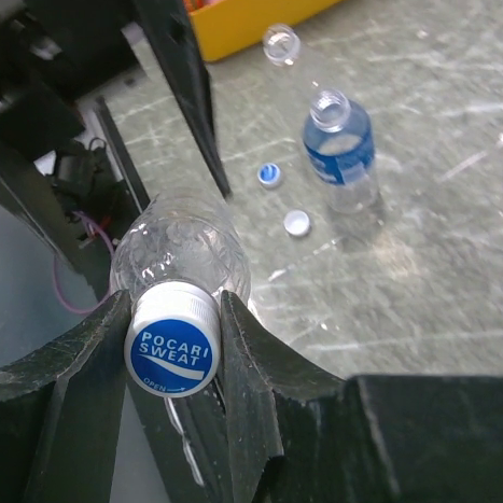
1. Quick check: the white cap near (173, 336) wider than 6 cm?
no
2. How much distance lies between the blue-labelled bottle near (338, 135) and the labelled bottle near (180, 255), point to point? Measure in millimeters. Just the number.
274
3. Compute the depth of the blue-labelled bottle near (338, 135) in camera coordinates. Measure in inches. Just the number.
14.8
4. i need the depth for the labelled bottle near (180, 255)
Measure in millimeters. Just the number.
163
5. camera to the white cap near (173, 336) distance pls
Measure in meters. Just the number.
0.125
